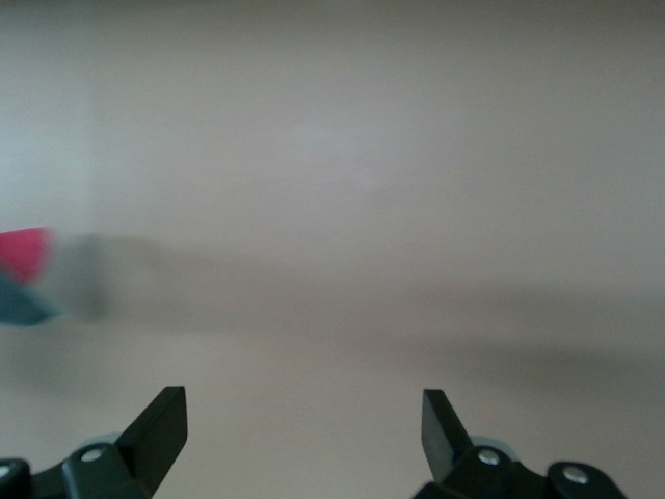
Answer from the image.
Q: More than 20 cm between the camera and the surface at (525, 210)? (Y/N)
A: Y
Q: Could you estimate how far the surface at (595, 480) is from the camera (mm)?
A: roughly 93 mm
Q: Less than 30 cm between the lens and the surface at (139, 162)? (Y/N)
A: N
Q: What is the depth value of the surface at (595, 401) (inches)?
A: roughly 18.1 in
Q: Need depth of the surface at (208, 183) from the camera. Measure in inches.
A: roughly 22.7 in
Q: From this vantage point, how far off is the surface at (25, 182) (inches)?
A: roughly 26.7 in
